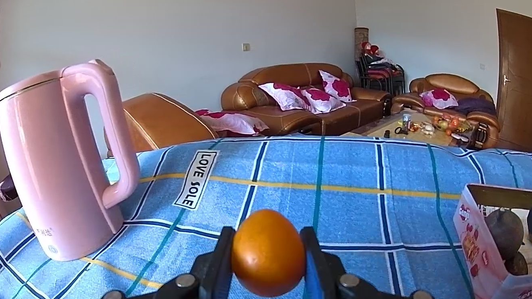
Is it true that the part of the blue checked cloth at (x=382, y=204) is anywhere but the left half of the image? Yes.
In normalised coordinates running from -1 at the left edge to +1 at the right edge, is the blue checked cloth at (x=382, y=204)'s horizontal coordinate negative or positive? Positive.
